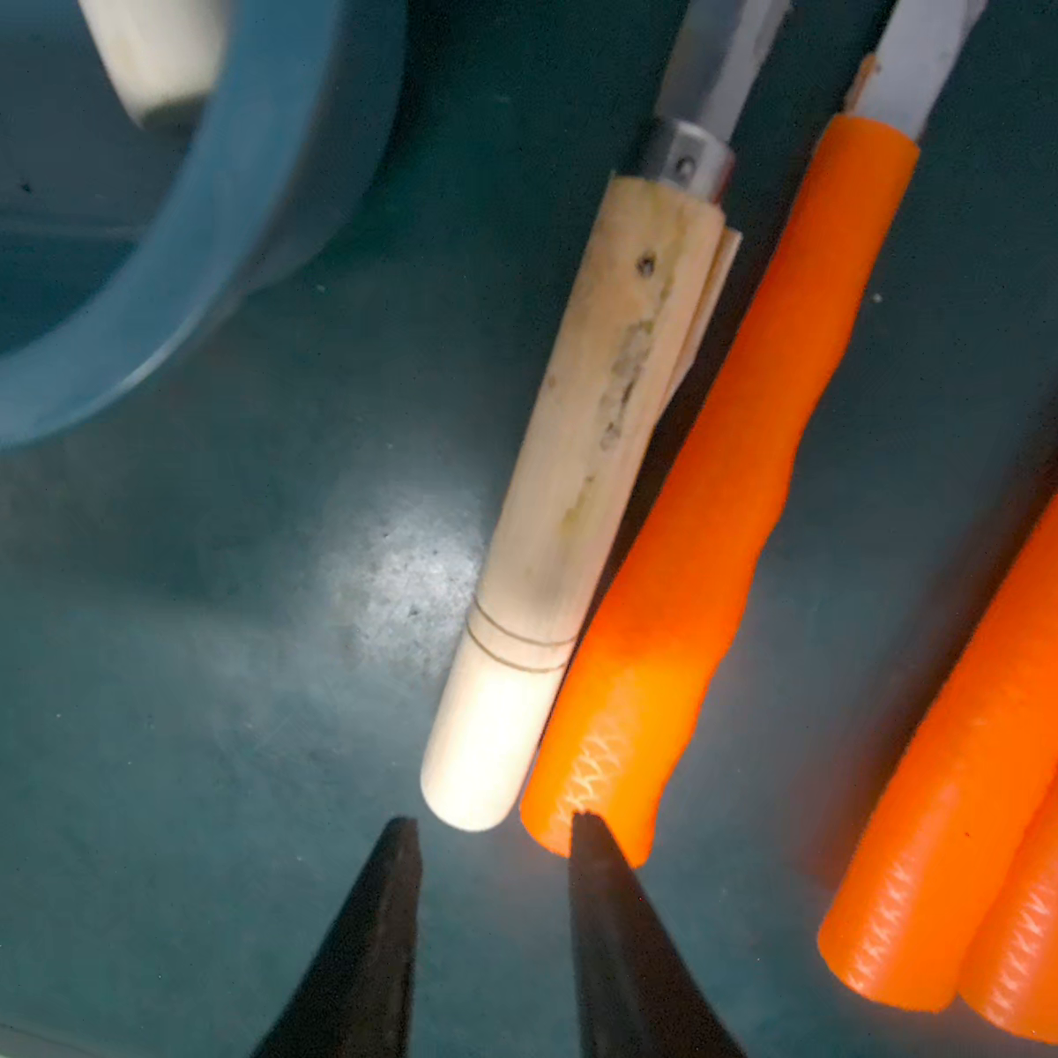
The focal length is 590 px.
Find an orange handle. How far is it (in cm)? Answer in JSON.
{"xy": [668, 614], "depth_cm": 11.6}
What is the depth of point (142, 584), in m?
0.15
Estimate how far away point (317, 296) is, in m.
0.12
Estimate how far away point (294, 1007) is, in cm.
6.4
